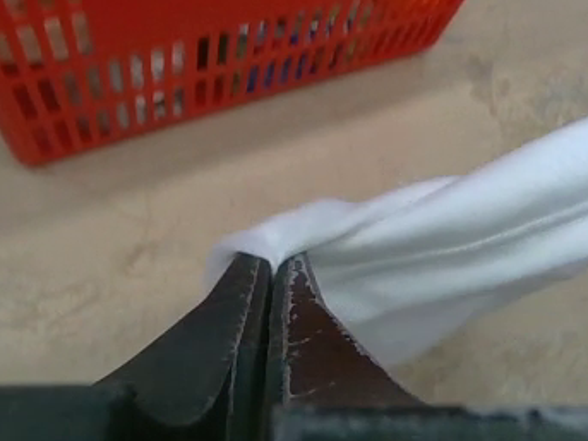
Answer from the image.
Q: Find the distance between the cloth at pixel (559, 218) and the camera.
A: roughly 0.191 metres
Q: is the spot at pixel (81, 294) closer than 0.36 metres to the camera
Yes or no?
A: no
